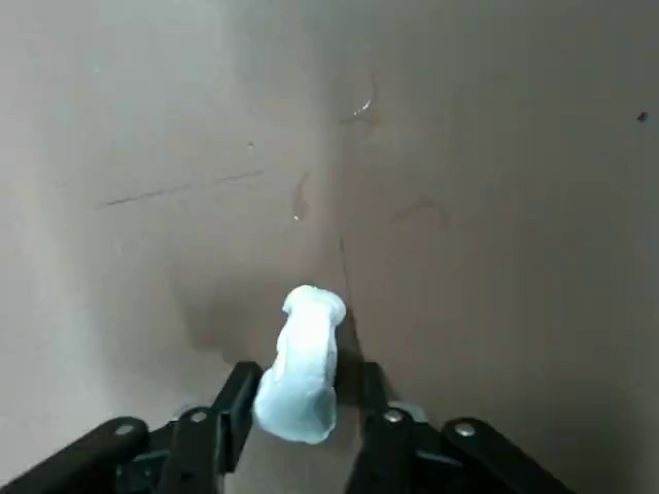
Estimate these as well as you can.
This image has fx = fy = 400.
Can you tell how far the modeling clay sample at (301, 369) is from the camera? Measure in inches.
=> Around 5.0 inches.
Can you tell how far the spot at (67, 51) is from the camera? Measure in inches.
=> Around 5.4 inches.
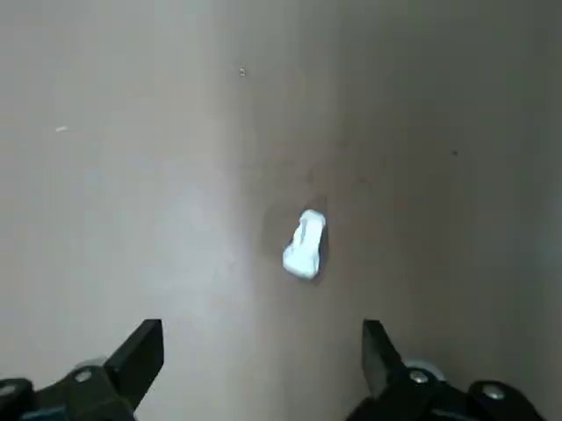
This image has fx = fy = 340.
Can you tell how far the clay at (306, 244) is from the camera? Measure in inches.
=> Around 11.5 inches.
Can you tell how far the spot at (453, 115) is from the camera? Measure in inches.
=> Around 11.1 inches.
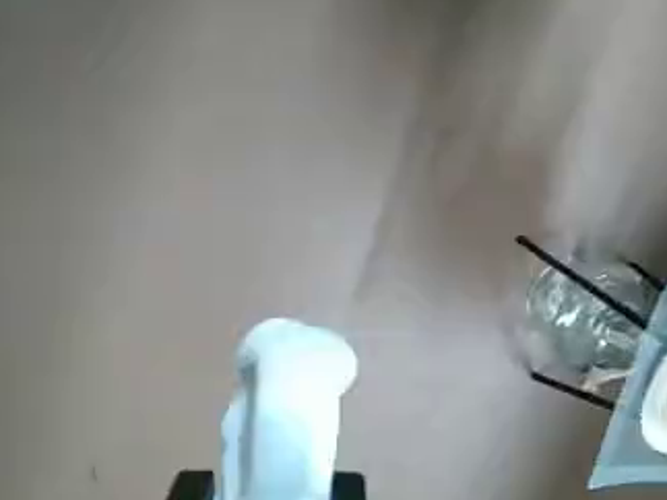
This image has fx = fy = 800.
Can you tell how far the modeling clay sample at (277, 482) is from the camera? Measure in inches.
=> Around 5.4 inches.
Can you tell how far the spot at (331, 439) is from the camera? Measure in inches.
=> Around 5.6 inches.
